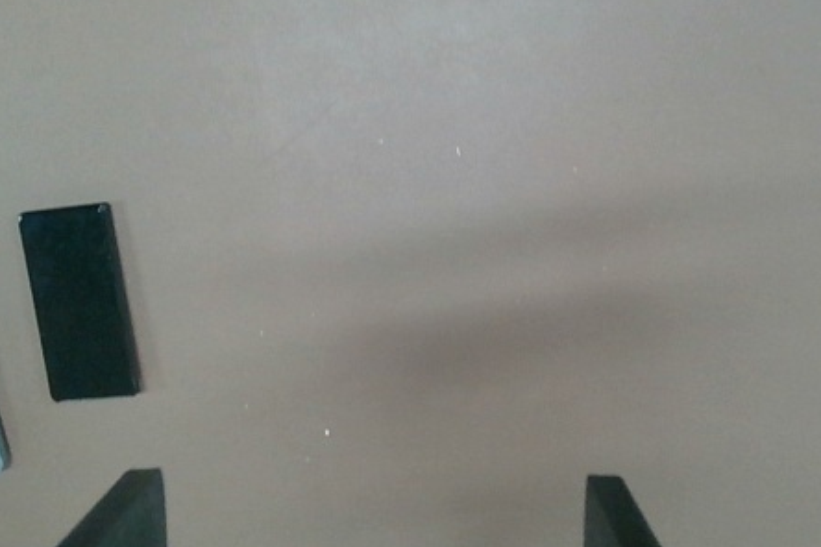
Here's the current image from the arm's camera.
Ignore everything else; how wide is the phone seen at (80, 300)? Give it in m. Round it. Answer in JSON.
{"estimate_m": 0.08}
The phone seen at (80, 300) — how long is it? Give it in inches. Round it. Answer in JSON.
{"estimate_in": 6}
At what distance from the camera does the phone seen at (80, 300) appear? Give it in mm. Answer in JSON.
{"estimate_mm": 571}
